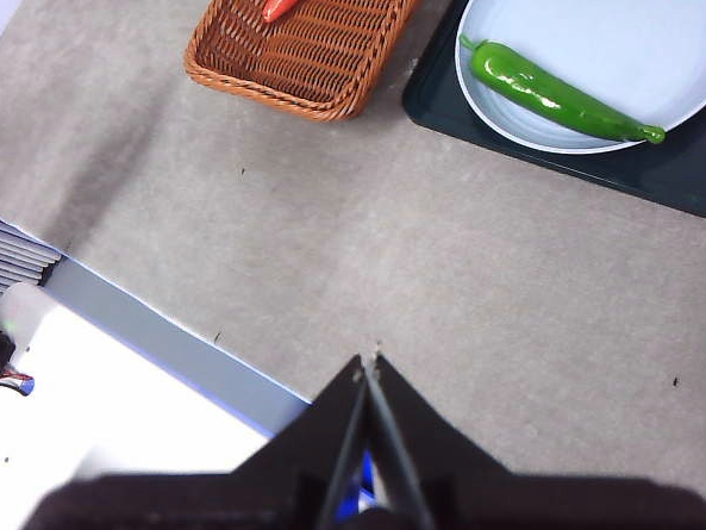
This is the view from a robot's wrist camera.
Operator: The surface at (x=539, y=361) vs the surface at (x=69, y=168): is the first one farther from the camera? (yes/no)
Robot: No.
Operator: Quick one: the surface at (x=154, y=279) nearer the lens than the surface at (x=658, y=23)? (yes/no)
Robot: No.
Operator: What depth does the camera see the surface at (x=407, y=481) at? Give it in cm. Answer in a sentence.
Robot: From where the picture was taken, the surface at (x=407, y=481) is about 8.2 centimeters away.
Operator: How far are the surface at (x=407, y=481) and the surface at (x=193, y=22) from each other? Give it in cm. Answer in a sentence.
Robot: The segment joining the surface at (x=407, y=481) and the surface at (x=193, y=22) has a length of 61.8 centimeters.
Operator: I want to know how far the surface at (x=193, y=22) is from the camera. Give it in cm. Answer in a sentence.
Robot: The surface at (x=193, y=22) appears at a camera distance of 59.2 centimeters.
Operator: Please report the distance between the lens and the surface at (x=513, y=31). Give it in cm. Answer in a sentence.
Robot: In camera coordinates, the surface at (x=513, y=31) has a depth of 43.4 centimeters.
